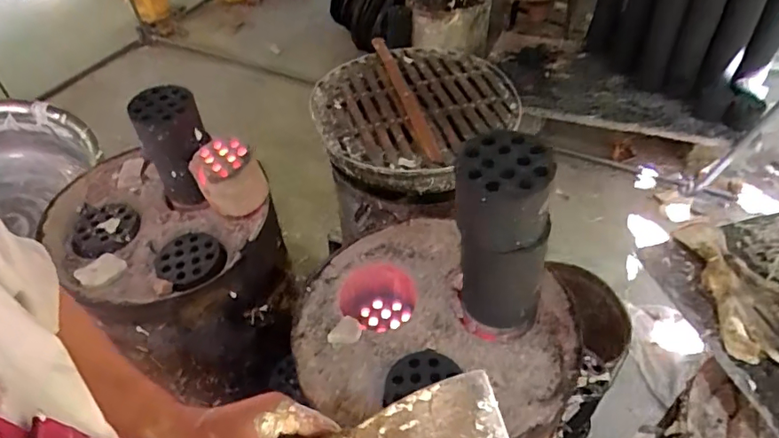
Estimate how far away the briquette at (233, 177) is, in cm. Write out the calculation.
Endpoints: (210, 142), (252, 214)
Real span ≈ 13.6 cm
Span in the image = √((252 - 210)² + (214 - 142)²) = 83 px
Focal length ≈ 530 px
Distance from the camera = focal length · real span / span in the image = 530 · 13.6 / 83 = 86.8 cm
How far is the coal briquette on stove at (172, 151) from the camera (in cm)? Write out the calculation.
Endpoints: (152, 86), (199, 204)
Real span ≈ 20.8 cm
Span in the image = √((199 - 152)² + (204 - 86)²) = 127 px
Distance from the camera = focal length · real span / span in the image = 530 · 20.8 / 127 = 86.8 cm
